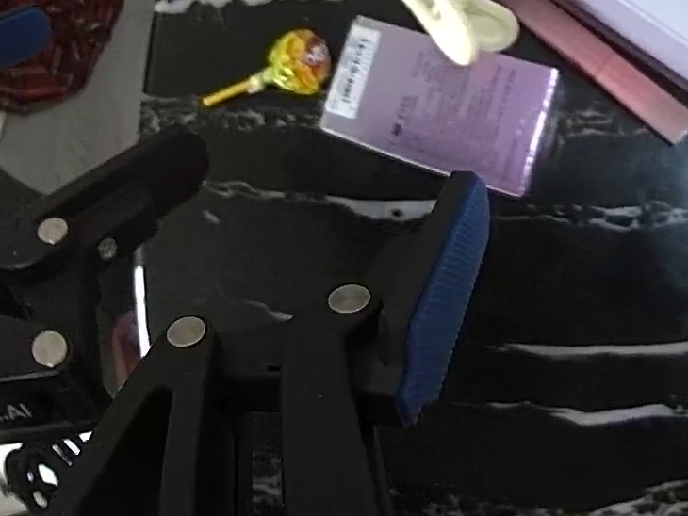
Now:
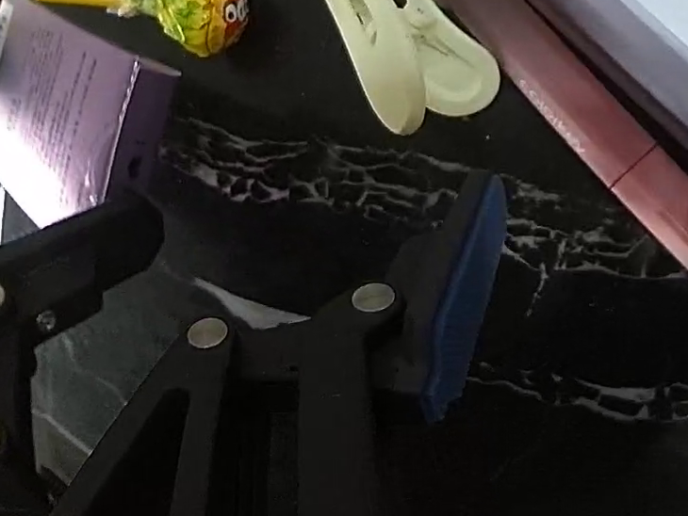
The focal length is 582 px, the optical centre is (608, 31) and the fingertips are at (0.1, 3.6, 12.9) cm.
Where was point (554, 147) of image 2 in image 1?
[557, 61]
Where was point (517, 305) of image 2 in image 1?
[546, 164]
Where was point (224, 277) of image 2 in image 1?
[359, 189]
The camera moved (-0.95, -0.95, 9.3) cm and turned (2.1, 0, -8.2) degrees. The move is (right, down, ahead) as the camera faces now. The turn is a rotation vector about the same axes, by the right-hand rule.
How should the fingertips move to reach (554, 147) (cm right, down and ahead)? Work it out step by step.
Match in image 1: (557, 61)
Lens distortion: small
Without the rotation = (557, 61) rotated by (-2.1, 0, 8.2) degrees = (552, 75)
Disparity in y = 75 − 147 = -72 px
Pixels from centre = 75 − 31 = 44 px
Depth = (focal length × move down − pixels from centre × move ahead) ÷ disparity = (582 × (-0.95) − 44 × 9.3) ÷ (-72) = (-552.9 − 409.2) ÷ (-72) = -962.1 ÷ (-72) = 13.4 cm
Right of the camera = (x − centre x) × depth ÷ focal length = (554 − 608) × 13.4 ÷ 582 = -1.2 cm
Down from the camera = (y − centre y) × depth ÷ focal length = (147 − 31) × 13.4 ÷ 582 = 2.7 cm
Offset = (right, down, depth) − fingertips = (-1.2, 2.7, 13.4) − (0.1, 3.6, 12.9) = (-1.3, -0.9, 0.5) cm
Between the fingers? maybe
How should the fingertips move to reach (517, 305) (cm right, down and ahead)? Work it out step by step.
Match in image 1: (546, 164)
Lens distortion: too large to triangulate
Estimated depth ≈ 12.9 cm
Right of the camera ≈ -2.2 cm
Down from the camera ≈ 6.7 cm
Offset = (right, down, depth) − fingertips = (-2.2, 6.7, 12.9) − (0.1, 3.6, 12.9) = (-2.3, 3.1, 0.0) cm
Between the fingers? no
